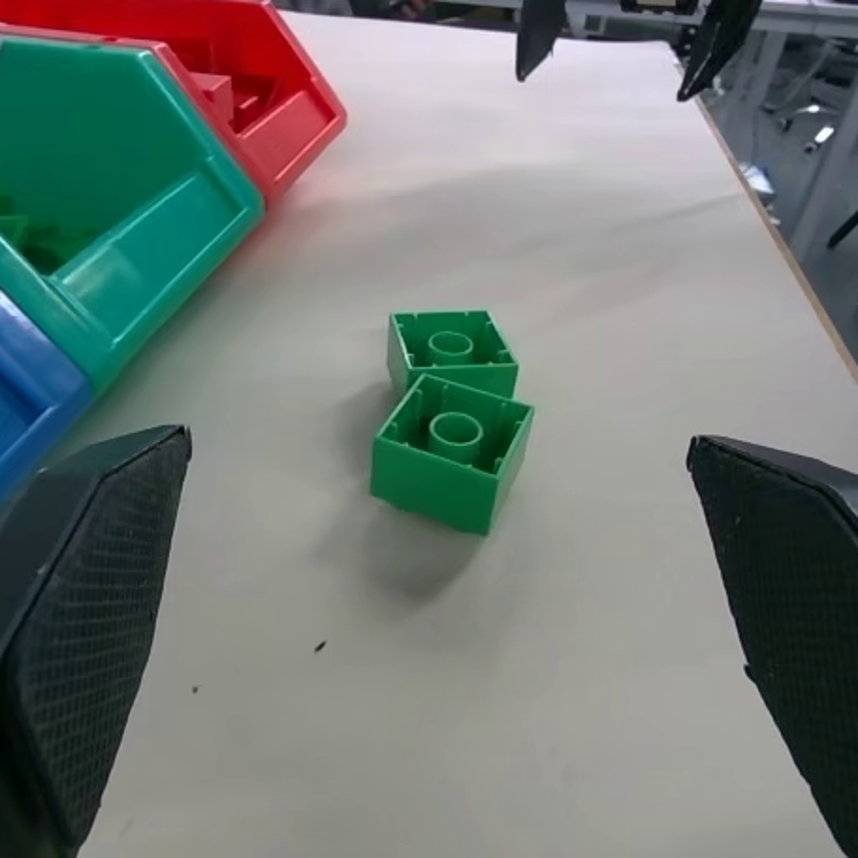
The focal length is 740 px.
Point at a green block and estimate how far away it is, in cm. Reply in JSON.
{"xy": [450, 448], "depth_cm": 17.8}
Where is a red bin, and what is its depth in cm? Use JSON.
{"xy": [228, 49], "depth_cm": 35.4}
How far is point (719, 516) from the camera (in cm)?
9.4
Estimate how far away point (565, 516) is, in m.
0.191
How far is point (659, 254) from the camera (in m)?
0.317
